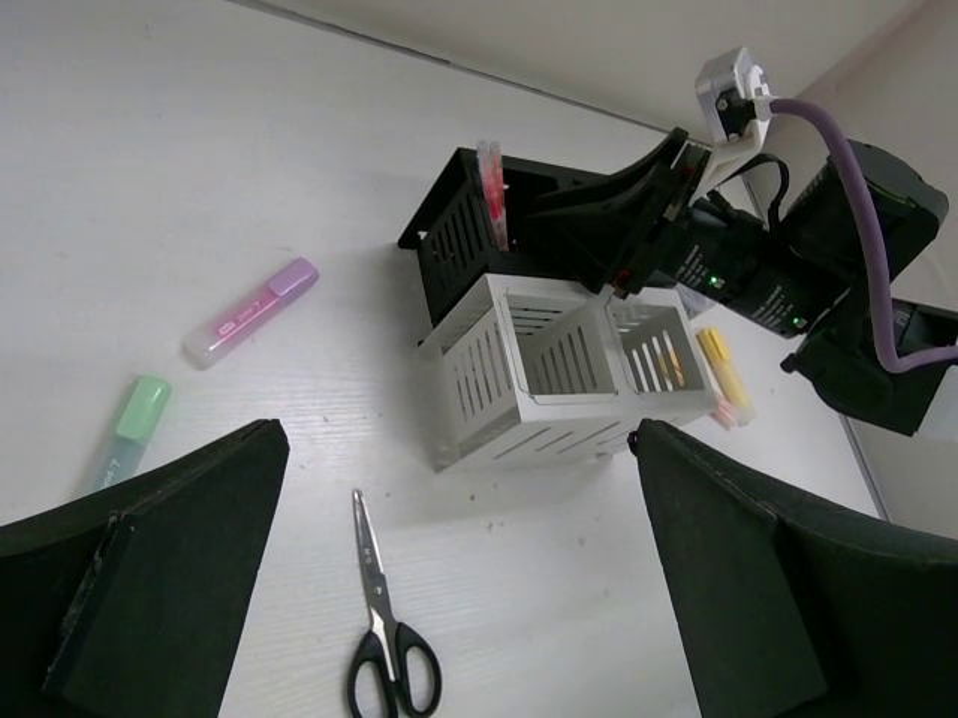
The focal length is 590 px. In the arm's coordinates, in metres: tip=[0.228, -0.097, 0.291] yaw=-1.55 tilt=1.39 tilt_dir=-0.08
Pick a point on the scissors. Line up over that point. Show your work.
Scissors: pixel (386, 643)
Spot straight below the gripper: (271, 573)
Gap right in the picture: about 0.080 m
Gap up in the picture: about -0.041 m
Picture right, in the arm's axes = (cos(yaw), sin(yaw)) = (cos(-1.55), sin(-1.55)) = (0.021, -1.000)
Picture up, in the arm's axes = (-sin(yaw), cos(yaw)) = (1.000, 0.021)
Move = gap right * picture right + gap up * picture up = 0.080 * (0.021, -1.000) + (-0.041) * (1.000, 0.021) = (-0.039, -0.081) m
Target = tip + move = (0.228, -0.097) + (-0.039, -0.081) = (0.189, -0.178) m
Length of the move = sqrt((-0.039)^2 + (-0.081)^2) = 0.090 m
Lined up before the move (within 0.02 m)? 0.090 >= 0.02, so no
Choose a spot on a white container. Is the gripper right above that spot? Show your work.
White container: pixel (544, 367)
Spot straight below the gripper: (271, 573)
Gap right in the picture: about 0.182 m
Gap up in the picture: about 0.165 m
Picture right, in the arm's axes = (cos(yaw), sin(yaw)) = (cos(-1.55), sin(-1.55)) = (0.021, -1.000)
Picture up, in the arm's axes = (-sin(yaw), cos(yaw)) = (1.000, 0.021)
Move = gap right * picture right + gap up * picture up = 0.182 * (0.021, -1.000) + 0.165 * (1.000, 0.021) = (0.169, -0.179) m
Target = tip + move = (0.228, -0.097) + (0.169, -0.179) = (0.397, -0.276) m
Length of the move = sqrt(0.169^2 + (-0.179)^2) = 0.246 m
Lined up (within 0.02 m)? 0.246 >= 0.02, so no
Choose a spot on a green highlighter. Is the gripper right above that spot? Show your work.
Green highlighter: pixel (124, 449)
Spot straight below the gripper: (271, 573)
Gap right in the picture: about -0.099 m
Gap up in the picture: about 0.065 m
Picture right, in the arm's axes = (cos(yaw), sin(yaw)) = (cos(-1.55), sin(-1.55)) = (0.021, -1.000)
Picture up, in the arm's axes = (-sin(yaw), cos(yaw)) = (1.000, 0.021)
Move = gap right * picture right + gap up * picture up = -0.099 * (0.021, -1.000) + 0.065 * (1.000, 0.021) = (0.063, 0.100) m
Target = tip + move = (0.228, -0.097) + (0.063, 0.100) = (0.291, 0.003) m
Length of the move = sqrt(0.063^2 + 0.100^2) = 0.118 m
Lined up (within 0.02 m)? 0.118 >= 0.02, so no
